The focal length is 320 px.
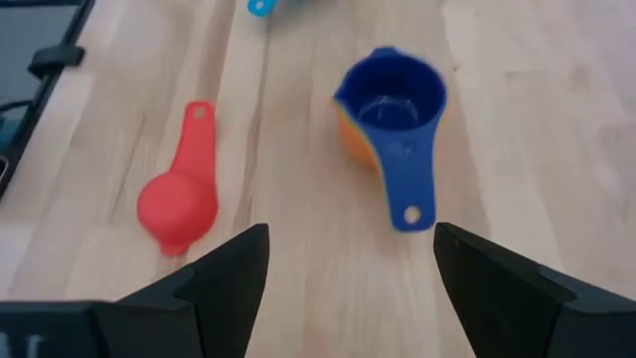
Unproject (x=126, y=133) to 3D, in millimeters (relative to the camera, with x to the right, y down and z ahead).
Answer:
(-184, -45, 305)

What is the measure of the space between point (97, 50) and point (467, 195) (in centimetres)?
41.3

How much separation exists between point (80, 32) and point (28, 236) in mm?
247

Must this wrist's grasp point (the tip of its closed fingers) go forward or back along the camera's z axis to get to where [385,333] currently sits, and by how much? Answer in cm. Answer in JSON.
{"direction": "forward", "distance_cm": 10.9}

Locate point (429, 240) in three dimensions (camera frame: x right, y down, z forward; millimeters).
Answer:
(84, 45, 243)

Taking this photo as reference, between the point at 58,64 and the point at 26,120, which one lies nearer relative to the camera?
the point at 26,120

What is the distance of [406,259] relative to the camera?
239 mm

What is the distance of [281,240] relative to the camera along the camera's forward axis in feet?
0.824

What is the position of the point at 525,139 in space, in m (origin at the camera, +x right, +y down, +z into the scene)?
(0.177, -0.036, 0.274)

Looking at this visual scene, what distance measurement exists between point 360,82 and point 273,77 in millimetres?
108

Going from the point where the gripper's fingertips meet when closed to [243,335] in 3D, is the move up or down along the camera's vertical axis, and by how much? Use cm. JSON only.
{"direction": "down", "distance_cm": 2.2}

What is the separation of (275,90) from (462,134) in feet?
0.583

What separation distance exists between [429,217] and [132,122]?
0.284 meters

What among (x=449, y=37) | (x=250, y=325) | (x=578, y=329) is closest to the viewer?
(x=578, y=329)

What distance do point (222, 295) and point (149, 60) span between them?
35.6 cm

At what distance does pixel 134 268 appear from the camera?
249 mm

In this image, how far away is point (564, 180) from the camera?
0.256 meters

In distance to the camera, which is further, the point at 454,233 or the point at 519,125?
the point at 519,125

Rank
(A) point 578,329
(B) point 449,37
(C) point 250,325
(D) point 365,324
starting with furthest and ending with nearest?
(B) point 449,37 > (D) point 365,324 > (C) point 250,325 > (A) point 578,329

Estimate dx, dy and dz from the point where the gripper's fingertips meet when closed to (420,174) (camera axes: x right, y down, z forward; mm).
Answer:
(55, -23, 98)

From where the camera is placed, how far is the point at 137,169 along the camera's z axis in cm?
28.7

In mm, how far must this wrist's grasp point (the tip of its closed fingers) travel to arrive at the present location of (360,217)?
148

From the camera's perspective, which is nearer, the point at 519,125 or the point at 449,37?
the point at 519,125

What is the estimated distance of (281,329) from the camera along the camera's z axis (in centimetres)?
22.4

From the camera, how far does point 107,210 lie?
272mm

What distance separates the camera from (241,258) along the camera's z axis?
7.9cm

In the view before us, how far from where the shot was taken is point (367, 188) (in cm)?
26.5
